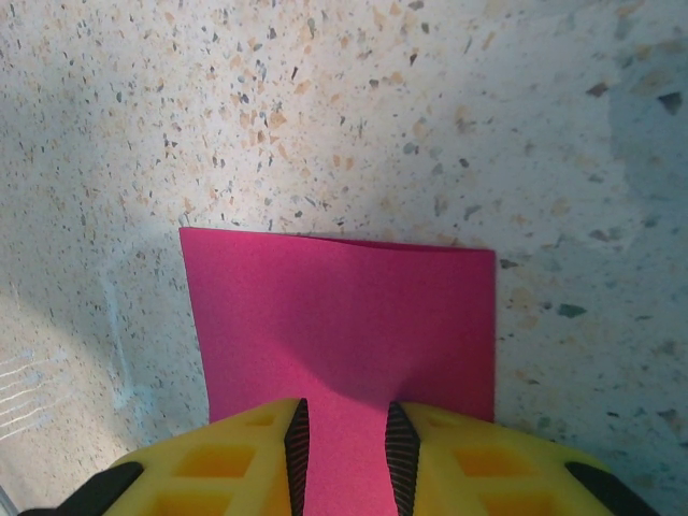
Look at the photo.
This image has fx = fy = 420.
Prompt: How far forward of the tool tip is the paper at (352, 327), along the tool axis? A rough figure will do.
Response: ~0.01 m

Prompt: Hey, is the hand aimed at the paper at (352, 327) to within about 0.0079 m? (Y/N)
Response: N

